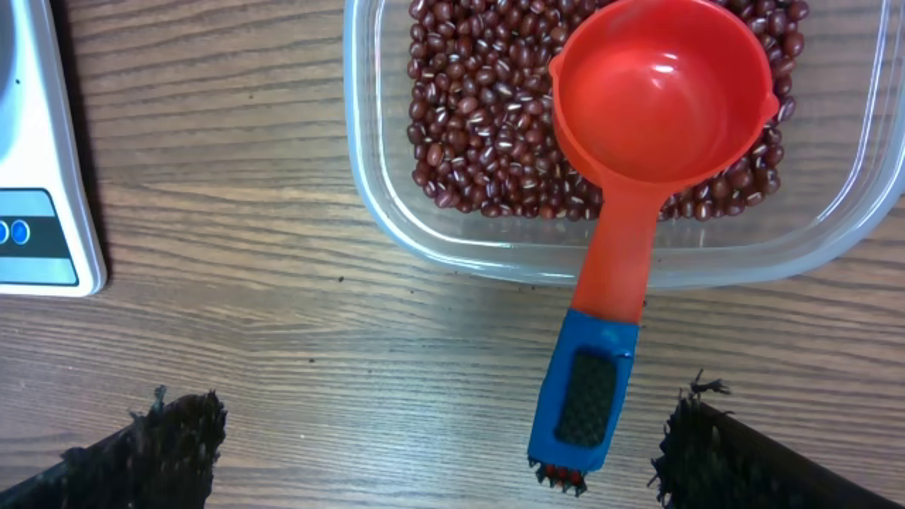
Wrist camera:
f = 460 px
To touch the scoop, the robot must shift its gripper 73 millimetres to the right, 54 millimetres up and 92 millimetres forward.
Along the tool axis, the scale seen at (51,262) sits beyond the tool tip by 152 millimetres.
Relative to the gripper, the scale is on the left.
